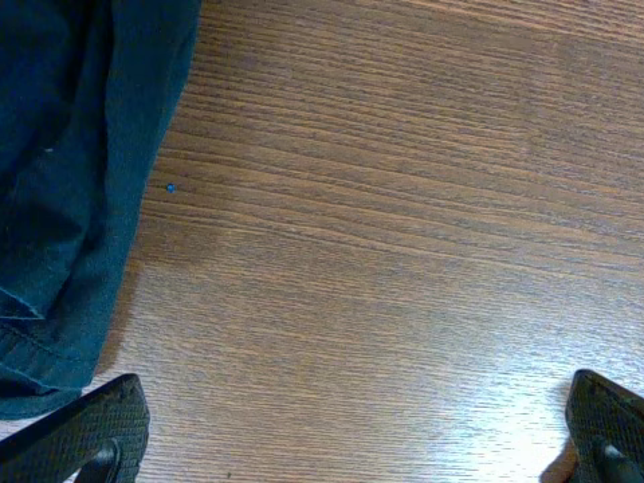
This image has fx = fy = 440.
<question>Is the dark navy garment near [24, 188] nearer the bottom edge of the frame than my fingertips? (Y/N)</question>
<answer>N</answer>
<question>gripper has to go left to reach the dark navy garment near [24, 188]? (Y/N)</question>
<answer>Y</answer>
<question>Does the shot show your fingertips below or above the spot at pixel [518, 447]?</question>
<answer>above</answer>
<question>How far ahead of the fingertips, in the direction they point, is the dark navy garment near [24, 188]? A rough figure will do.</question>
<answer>6 centimeters</answer>
